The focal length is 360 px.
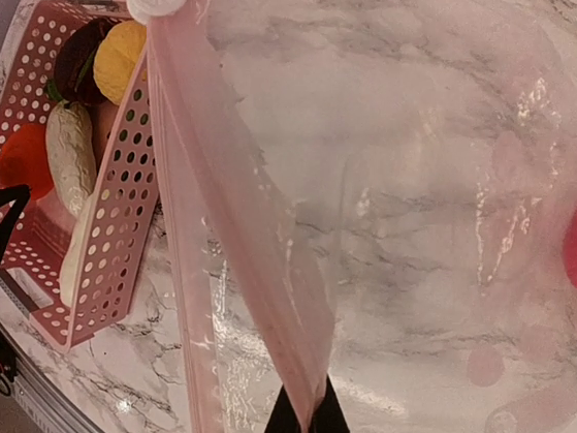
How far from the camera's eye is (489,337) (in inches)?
8.64

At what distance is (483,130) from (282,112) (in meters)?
0.149

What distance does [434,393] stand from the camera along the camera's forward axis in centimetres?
23.3

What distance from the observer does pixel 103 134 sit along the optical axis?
32.1cm

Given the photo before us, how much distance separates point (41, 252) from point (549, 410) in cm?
52.6

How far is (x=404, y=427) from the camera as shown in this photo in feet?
0.791

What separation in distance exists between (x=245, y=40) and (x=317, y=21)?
63mm

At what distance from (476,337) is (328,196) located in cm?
15.0

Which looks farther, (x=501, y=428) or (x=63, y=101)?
(x=63, y=101)

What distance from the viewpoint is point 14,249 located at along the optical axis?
0.325 meters

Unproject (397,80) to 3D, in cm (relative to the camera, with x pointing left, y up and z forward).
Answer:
(-7.8, 9.7, 23.4)

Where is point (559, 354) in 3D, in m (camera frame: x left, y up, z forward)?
(-0.204, -0.106, 0.200)

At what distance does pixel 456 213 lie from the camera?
225 mm

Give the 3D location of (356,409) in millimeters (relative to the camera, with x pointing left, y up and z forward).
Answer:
(-54, -154, 253)

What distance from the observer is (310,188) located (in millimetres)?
258

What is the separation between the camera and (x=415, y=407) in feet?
0.780

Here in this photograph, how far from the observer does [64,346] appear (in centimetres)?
24.1

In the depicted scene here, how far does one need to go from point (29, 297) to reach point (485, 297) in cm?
39.4

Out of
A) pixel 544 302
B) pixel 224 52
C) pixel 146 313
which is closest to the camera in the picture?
pixel 544 302

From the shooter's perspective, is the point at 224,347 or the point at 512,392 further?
the point at 224,347

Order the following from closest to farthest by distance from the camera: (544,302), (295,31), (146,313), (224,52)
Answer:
(544,302) → (295,31) → (224,52) → (146,313)

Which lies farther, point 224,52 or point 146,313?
point 146,313

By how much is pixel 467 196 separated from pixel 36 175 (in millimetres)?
389
